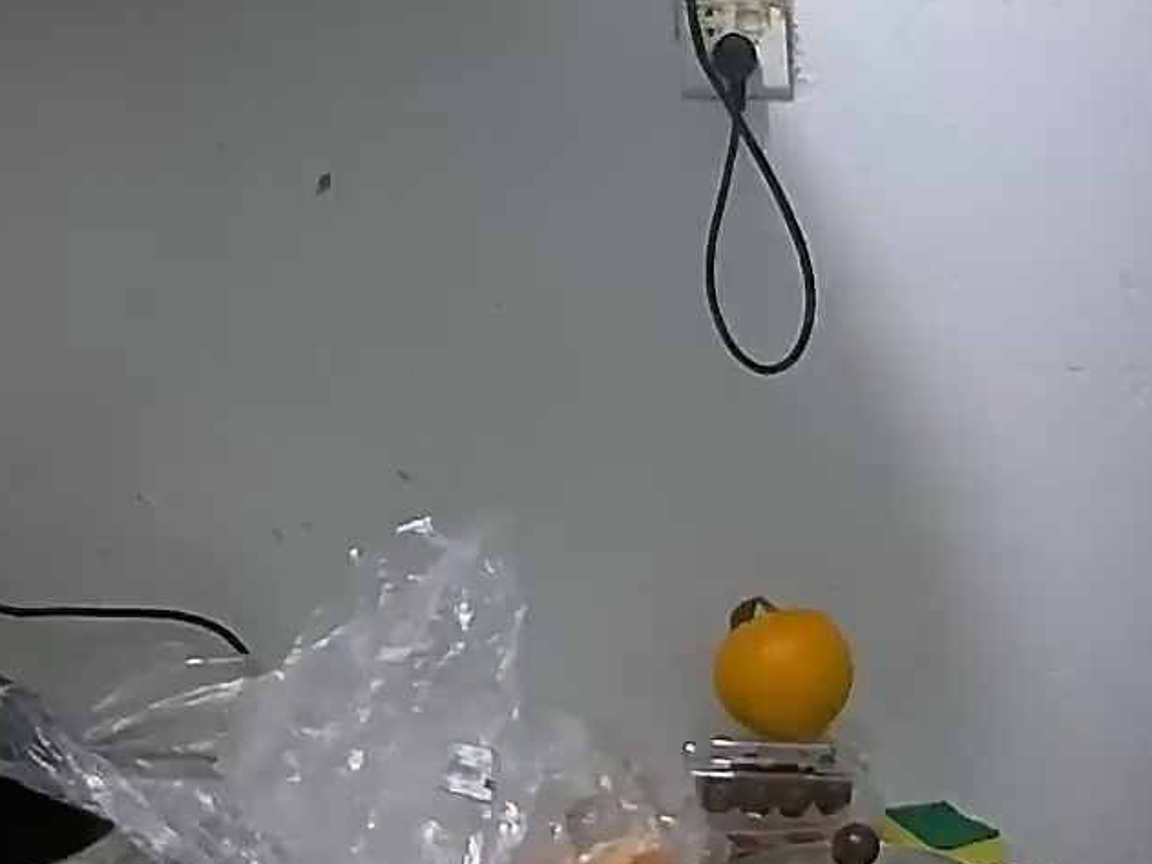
Input: I need the width of the large orange @ x=784, y=660.
Output: 9.4 cm
